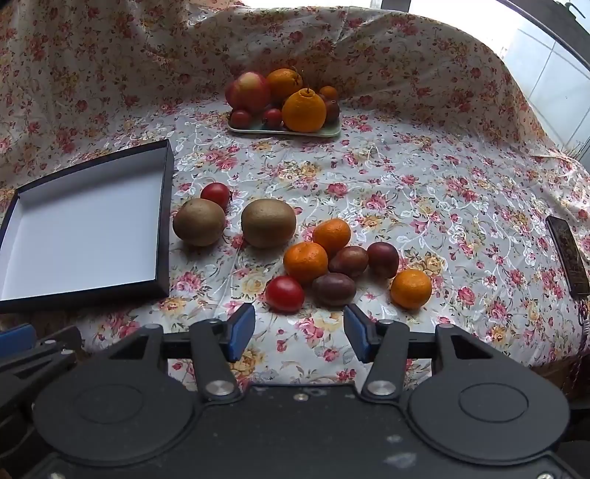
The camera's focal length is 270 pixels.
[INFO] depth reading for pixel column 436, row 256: 304 millimeters
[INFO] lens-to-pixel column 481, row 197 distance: 365 millimeters
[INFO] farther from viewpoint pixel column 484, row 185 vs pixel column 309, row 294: pixel column 484, row 185
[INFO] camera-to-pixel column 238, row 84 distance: 370 millimeters
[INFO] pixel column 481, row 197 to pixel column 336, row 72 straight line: 334 millimeters
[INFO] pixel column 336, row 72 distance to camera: 435 millimeters
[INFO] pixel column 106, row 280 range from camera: 252 millimeters
